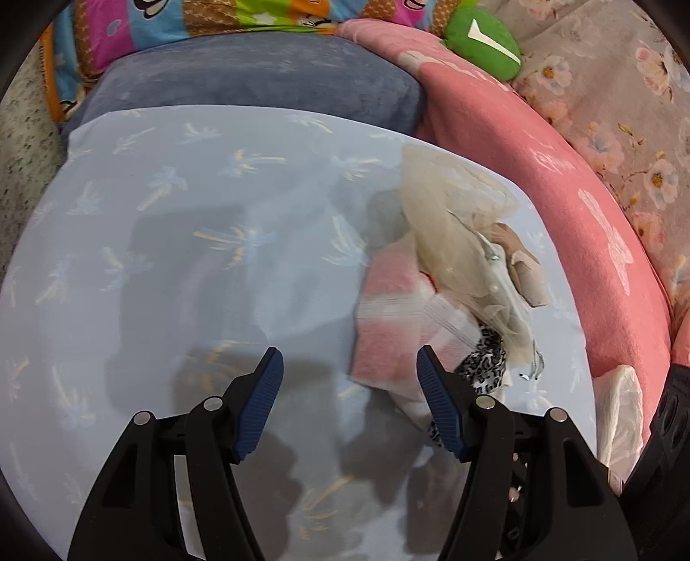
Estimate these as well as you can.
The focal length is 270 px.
Calculate the distance from the pink blanket at (561, 194) to the grey-blue cushion at (259, 77). Report lengths in mm.
Straight line: 533 millimetres.
How far is the point at (199, 178) away from the point at (512, 376)? Report lengths in mm.
They're about 305 millimetres apart.
i need the depth for the point at (199, 178)
Report lengths in mm.
The camera is 180 millimetres from the point at (199, 178).
